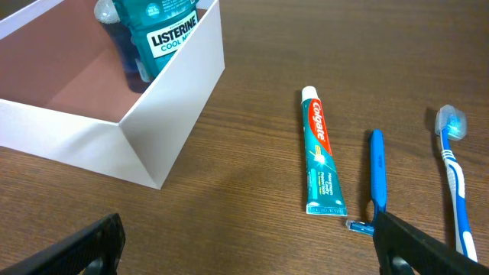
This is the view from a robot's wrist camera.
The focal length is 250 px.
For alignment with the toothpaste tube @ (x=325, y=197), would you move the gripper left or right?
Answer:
The answer is right.
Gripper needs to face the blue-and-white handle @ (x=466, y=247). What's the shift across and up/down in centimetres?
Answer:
16.7 cm right and 8.1 cm down, roughly.
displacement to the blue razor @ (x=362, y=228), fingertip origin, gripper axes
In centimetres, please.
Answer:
Travel 9.5 cm right, 7.6 cm down and 7.6 cm forward.
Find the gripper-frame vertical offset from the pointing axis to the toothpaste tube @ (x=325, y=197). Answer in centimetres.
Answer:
The up/down move of the end effector in its own frame that lines it up with the toothpaste tube @ (x=325, y=197) is 6.3 cm down.
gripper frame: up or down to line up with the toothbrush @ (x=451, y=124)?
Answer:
For pointing at the toothbrush @ (x=451, y=124), the required vertical shift in the gripper's own frame is down.
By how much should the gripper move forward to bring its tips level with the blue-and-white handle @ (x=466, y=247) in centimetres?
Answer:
Looks like 6.2 cm.
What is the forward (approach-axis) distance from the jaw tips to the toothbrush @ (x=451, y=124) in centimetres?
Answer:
About 16.3 cm, forward only.
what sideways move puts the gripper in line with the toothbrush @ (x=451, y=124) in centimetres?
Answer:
From here, 21.3 cm right.
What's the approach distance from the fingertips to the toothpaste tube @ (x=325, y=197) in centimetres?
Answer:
Approximately 9.9 cm.
